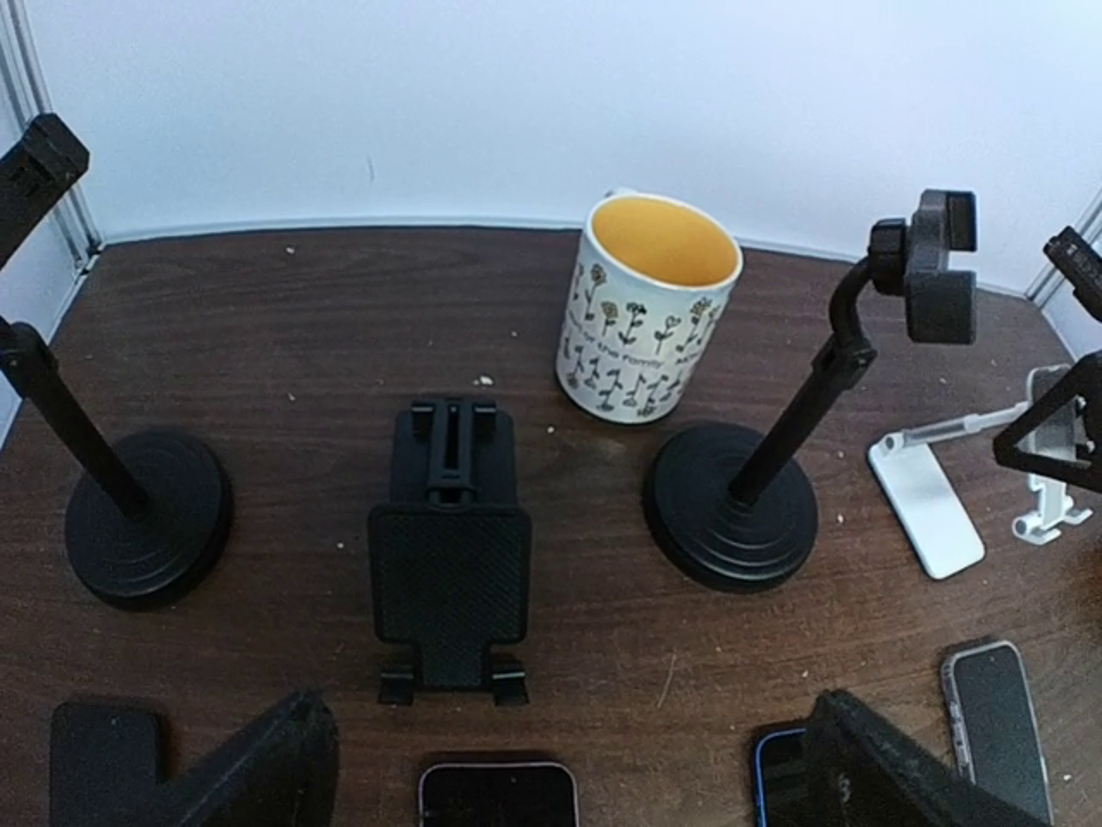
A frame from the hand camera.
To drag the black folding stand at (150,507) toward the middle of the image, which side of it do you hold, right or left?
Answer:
Right.
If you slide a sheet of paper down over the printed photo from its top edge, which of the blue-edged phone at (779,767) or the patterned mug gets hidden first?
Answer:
The patterned mug.
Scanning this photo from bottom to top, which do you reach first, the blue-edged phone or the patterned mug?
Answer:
The blue-edged phone.
